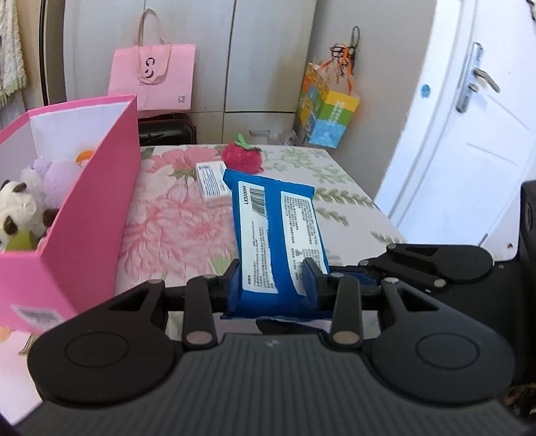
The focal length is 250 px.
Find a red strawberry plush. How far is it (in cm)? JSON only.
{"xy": [243, 158], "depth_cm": 35.2}
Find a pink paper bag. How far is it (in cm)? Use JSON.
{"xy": [152, 79], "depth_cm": 72.8}
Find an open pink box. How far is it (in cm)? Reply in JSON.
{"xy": [101, 188], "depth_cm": 17.2}
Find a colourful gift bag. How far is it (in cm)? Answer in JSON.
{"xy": [327, 111], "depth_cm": 70.8}
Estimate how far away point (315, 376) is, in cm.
4.5
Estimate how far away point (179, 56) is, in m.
0.733
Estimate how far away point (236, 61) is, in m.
0.902
